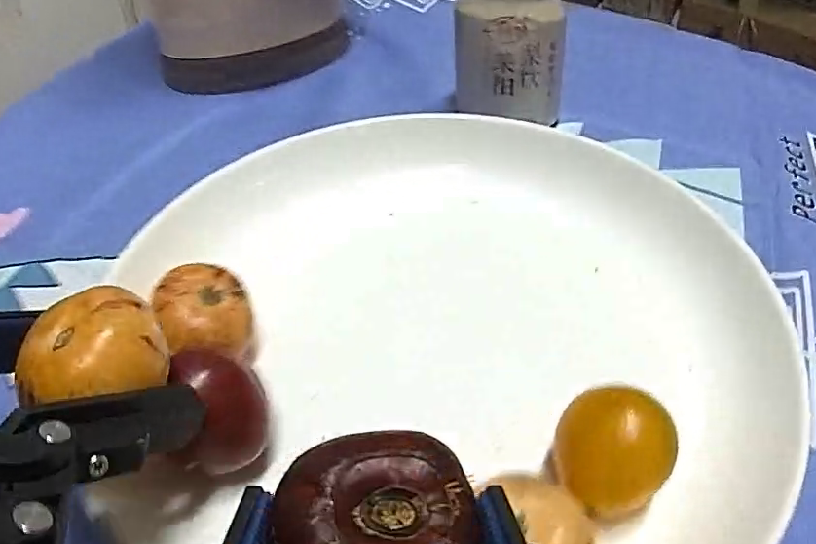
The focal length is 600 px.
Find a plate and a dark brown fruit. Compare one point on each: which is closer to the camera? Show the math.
Plate: at (442, 274), depth: about 24.7 cm
Dark brown fruit: at (372, 516), depth: about 10.9 cm
Comparison: 10.9 < 24.7
Answer: dark brown fruit
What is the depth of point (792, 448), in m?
0.148
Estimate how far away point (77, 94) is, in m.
0.440
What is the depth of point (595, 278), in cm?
23.7
